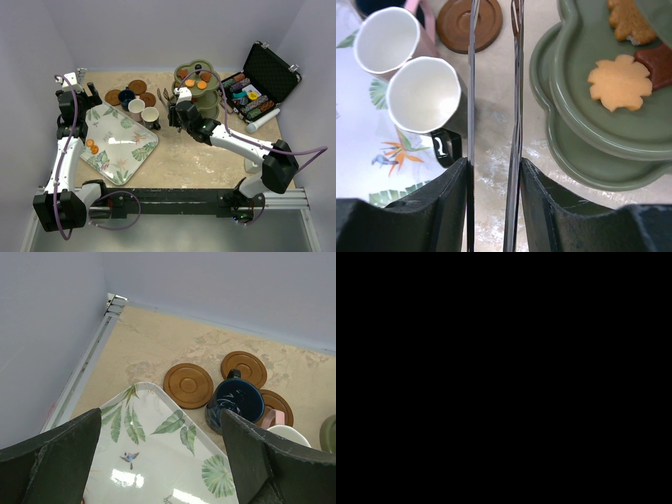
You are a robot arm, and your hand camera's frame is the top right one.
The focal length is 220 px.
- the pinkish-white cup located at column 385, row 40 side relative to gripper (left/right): Left
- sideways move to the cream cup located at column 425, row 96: 80mm to the left
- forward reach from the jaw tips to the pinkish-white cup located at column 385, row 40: 183mm
